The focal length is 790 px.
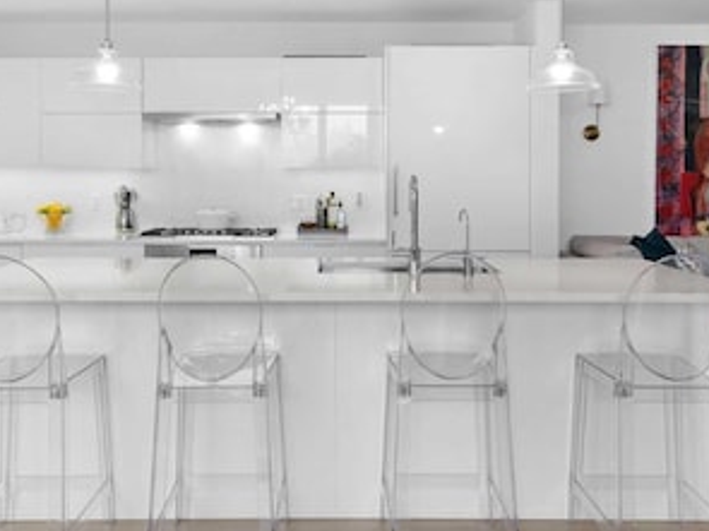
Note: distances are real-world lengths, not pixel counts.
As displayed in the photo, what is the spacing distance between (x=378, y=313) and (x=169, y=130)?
333 centimetres

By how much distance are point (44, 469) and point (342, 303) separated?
128 cm

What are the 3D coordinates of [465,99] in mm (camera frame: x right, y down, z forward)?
(702, -1063, 5000)

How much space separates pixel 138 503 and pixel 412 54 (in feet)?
10.4

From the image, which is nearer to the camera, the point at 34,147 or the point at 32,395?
the point at 32,395

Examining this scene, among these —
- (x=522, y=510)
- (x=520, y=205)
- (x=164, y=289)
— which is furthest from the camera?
(x=520, y=205)

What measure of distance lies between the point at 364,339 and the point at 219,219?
296 centimetres

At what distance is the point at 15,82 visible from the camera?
17.6 feet

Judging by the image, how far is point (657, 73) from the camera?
5.75m

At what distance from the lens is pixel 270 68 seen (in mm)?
5356

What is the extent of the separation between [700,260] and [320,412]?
4.92ft

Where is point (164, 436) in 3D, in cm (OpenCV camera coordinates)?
(-71, 63, 302)

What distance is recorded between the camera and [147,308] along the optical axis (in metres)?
3.00

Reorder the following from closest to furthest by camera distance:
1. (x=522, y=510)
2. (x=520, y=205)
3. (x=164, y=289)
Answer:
(x=164, y=289) → (x=522, y=510) → (x=520, y=205)

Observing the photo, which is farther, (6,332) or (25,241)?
(25,241)

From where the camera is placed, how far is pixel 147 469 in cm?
305

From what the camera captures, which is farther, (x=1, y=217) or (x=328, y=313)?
(x=1, y=217)

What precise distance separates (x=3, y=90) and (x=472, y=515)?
426 cm

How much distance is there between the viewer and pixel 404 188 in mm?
5134

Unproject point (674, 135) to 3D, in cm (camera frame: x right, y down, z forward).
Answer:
(233, -96, 579)

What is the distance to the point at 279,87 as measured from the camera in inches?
212

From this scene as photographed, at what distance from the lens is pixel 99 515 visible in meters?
3.06

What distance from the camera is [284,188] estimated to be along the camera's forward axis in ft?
19.3
